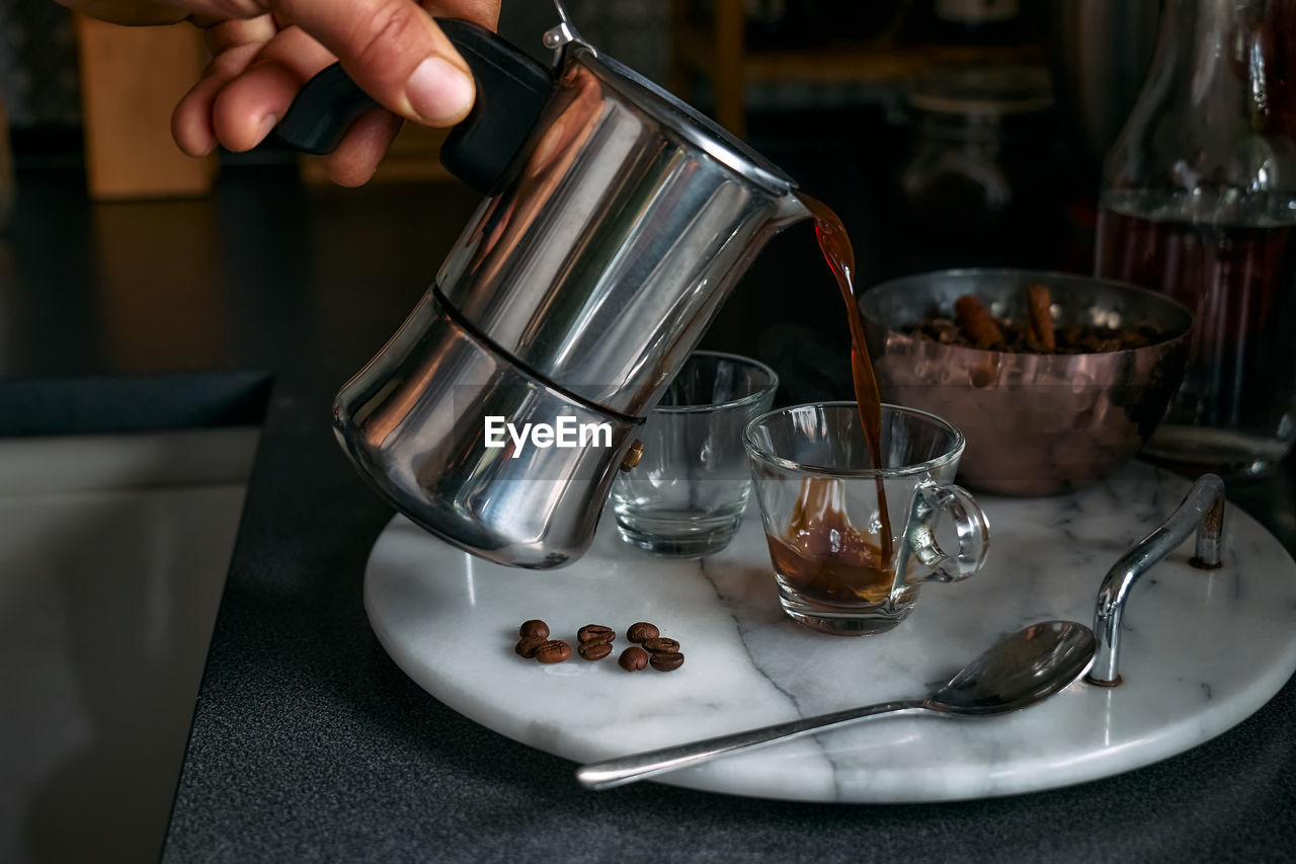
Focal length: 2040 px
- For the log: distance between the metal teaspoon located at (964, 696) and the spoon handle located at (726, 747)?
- approximately 2.8 inches
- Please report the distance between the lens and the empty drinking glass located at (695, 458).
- approximately 24.9 inches
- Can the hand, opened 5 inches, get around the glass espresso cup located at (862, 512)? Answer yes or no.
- yes
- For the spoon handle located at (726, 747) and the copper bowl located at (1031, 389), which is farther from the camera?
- the copper bowl
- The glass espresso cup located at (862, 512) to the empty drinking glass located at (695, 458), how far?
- approximately 3.0 inches
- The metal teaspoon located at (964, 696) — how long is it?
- approximately 5.5 inches
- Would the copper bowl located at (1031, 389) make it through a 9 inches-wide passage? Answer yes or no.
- yes
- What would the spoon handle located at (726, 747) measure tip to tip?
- approximately 3.4 inches
